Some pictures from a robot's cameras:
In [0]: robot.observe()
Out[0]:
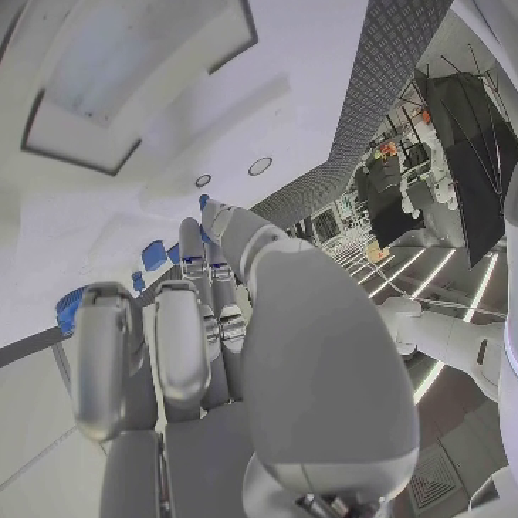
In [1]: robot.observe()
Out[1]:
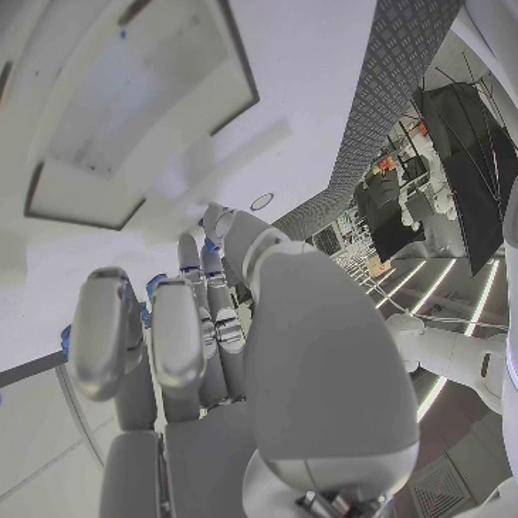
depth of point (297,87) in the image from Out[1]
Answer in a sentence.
The depth of point (297,87) in the image from Out[1] is 2.9in.
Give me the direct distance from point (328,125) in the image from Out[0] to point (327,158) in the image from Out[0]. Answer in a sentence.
Between point (328,125) in the image from Out[0] and point (327,158) in the image from Out[0], the distance is 3.3in.
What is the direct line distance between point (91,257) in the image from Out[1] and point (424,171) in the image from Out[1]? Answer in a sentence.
The segment joining point (91,257) in the image from Out[1] and point (424,171) in the image from Out[1] has a length of 90.8in.
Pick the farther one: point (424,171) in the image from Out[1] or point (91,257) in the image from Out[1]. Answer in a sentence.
Seen from the camera, of point (424,171) in the image from Out[1] and point (91,257) in the image from Out[1] the further one is point (424,171) in the image from Out[1].
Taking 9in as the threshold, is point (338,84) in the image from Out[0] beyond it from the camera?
No
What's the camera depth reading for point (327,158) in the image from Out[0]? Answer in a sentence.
The depth of point (327,158) in the image from Out[0] is 9.1in.
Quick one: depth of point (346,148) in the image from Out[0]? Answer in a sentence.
Point (346,148) in the image from Out[0] is at a depth of 9.0in.
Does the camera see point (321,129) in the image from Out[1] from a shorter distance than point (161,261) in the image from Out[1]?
Yes
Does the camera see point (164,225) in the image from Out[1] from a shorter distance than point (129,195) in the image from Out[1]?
No
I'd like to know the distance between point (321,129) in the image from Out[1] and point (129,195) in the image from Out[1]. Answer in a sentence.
In the real scene, point (321,129) in the image from Out[1] and point (129,195) in the image from Out[1] are separated by 4.4in, point to point.
